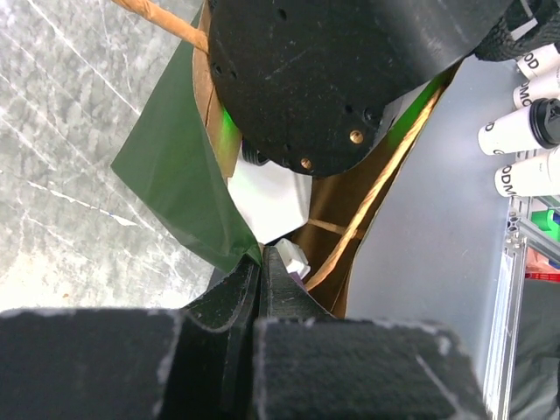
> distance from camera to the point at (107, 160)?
37.3 cm
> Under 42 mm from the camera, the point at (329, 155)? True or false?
False
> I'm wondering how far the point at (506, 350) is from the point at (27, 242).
78.9 cm
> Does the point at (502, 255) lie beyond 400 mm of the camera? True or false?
True
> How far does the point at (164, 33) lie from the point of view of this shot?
41.7 cm
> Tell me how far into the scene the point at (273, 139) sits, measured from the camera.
10.9 cm
